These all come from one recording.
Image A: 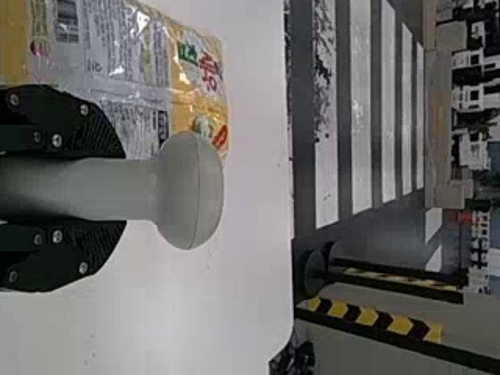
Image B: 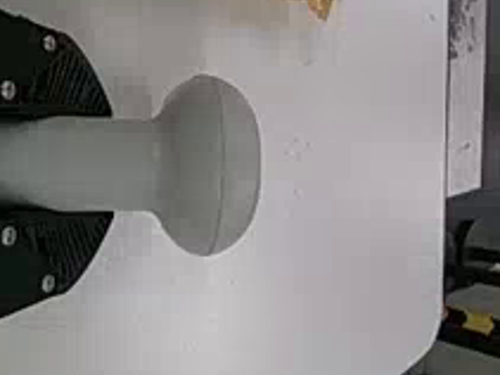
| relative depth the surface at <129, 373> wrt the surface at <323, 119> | -8.9 centimeters |
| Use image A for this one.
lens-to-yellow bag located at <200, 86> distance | 33.1 centimeters |
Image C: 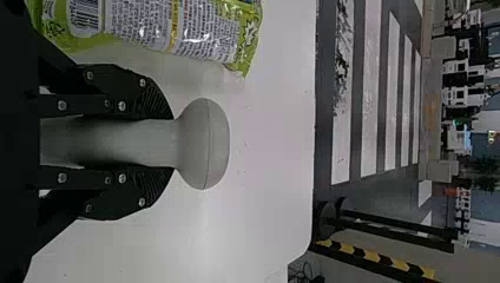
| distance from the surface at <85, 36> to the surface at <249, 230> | 31.5 centimeters |
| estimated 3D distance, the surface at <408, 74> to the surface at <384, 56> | 153.7 centimeters |
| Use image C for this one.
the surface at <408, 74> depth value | 453.2 centimeters |
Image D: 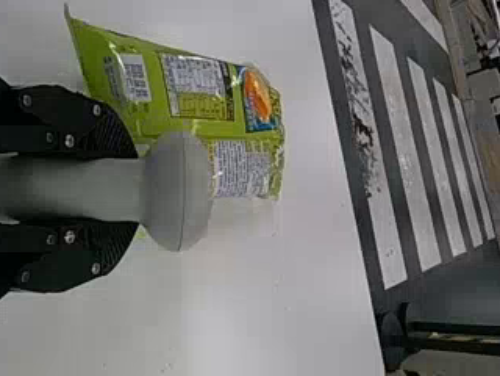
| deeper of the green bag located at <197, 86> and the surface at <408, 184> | The surface at <408, 184> |
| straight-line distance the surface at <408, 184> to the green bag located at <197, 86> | 305.9 centimeters |
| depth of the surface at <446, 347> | 186.1 centimeters |
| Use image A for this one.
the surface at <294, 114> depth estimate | 216.9 centimeters |
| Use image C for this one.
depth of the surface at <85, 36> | 19.0 centimeters |
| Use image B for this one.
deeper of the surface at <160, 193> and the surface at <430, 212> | The surface at <430, 212> |
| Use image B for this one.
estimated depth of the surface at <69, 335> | 23.8 centimeters |
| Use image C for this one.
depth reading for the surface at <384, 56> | 338.9 centimeters |
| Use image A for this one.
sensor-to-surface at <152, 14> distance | 29.2 centimeters |
